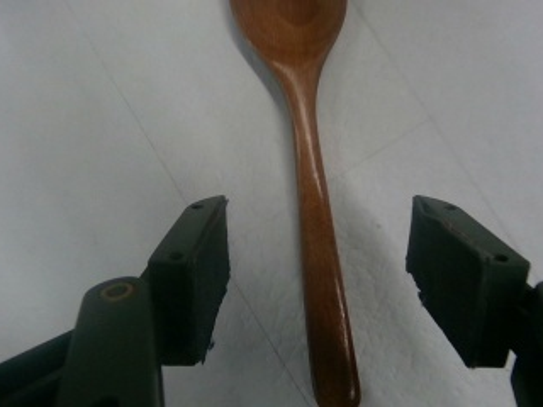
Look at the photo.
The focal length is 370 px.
<question>Can you estimate how far point (406,275) is from the spoon handle seen at (318,236)?</question>
<answer>36 millimeters</answer>
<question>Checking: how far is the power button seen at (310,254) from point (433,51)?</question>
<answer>Power button not found</answer>
